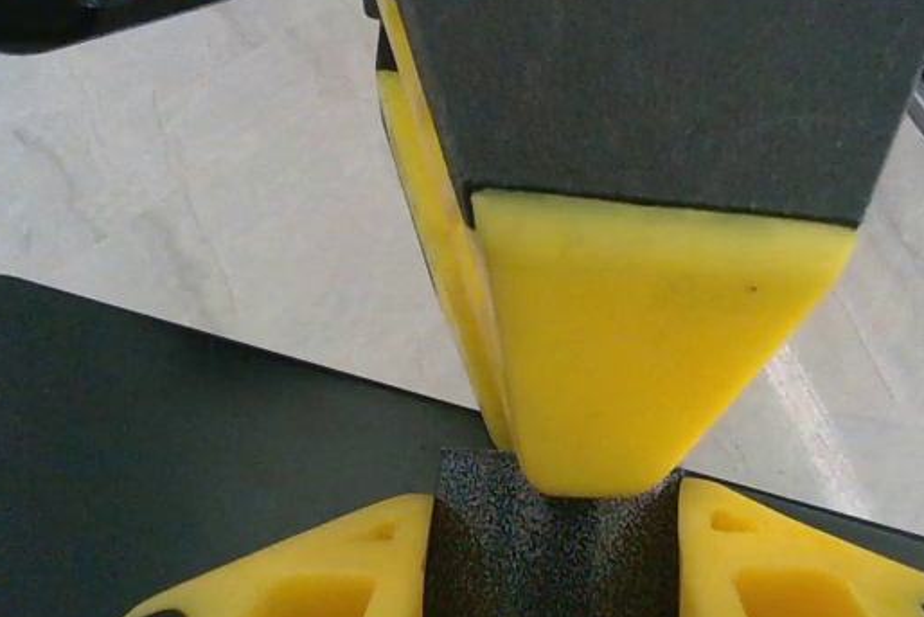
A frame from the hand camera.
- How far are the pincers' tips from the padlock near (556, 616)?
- The gap is 0.013 m.
